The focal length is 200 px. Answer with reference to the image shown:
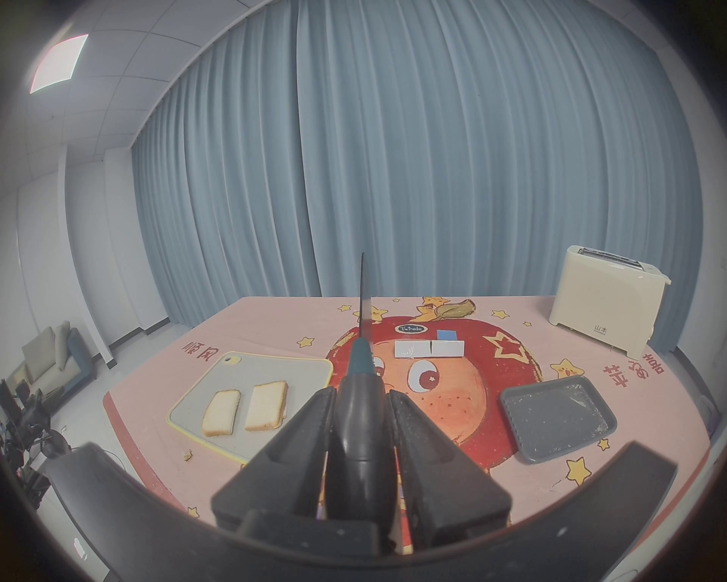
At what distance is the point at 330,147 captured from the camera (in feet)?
2.84

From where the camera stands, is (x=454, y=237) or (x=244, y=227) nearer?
(x=454, y=237)

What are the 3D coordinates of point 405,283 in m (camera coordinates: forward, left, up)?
(1.027, -0.223, 0.040)

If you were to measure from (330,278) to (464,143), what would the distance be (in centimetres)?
94.8

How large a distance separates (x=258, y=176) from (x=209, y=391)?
3.997ft

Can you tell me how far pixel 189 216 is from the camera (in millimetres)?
1313

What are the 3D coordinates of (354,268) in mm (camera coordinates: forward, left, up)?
(1055, 50, 121)

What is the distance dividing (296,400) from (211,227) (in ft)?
5.44

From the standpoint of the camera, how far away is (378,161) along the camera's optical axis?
0.83m

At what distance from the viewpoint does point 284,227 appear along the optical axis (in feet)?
3.57

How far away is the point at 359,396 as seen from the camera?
6.9cm

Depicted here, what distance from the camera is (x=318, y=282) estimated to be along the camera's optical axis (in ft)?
3.83

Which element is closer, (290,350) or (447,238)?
(290,350)

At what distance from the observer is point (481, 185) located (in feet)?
2.39

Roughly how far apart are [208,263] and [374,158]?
1597 mm

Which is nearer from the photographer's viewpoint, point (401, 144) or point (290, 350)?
point (290, 350)

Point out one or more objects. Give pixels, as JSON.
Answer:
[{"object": "dark tray", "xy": [557, 416]}]

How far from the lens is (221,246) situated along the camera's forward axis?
52.07 inches
